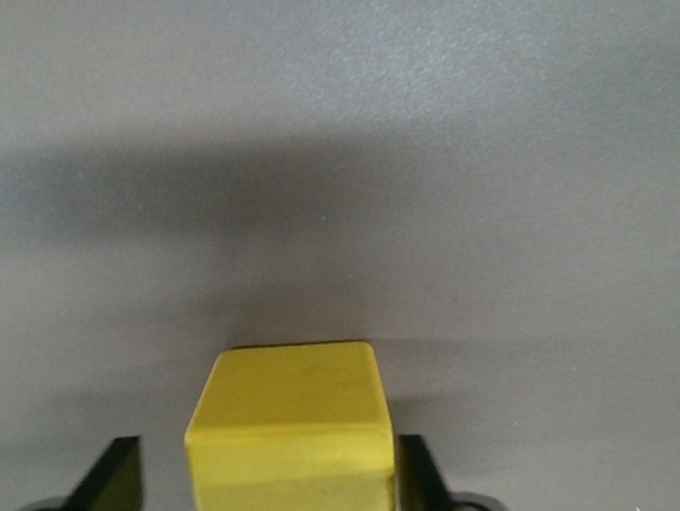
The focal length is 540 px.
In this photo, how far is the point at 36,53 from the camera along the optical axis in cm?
15.2

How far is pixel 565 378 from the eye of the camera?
0.598 feet

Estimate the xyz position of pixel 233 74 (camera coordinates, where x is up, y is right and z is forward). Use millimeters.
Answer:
(53, -31, 156)

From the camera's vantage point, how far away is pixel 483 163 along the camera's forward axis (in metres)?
0.165

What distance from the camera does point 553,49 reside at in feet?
0.521

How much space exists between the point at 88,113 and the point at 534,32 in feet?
0.437

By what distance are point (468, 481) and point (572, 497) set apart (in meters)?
0.038

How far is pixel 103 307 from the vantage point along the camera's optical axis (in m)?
0.170

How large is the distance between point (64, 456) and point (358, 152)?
146 millimetres

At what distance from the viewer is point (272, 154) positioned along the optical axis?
16.2cm

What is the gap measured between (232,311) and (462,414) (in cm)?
8.5

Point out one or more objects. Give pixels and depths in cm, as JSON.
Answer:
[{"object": "yellow block", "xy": [293, 472], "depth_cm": 13.4}]

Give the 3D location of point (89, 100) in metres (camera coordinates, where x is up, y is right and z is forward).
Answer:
(0.046, -0.075, 0.155)

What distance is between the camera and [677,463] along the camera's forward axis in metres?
0.191

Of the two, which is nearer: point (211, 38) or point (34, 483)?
point (211, 38)

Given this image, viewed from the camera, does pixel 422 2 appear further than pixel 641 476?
No

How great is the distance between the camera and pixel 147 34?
152 millimetres
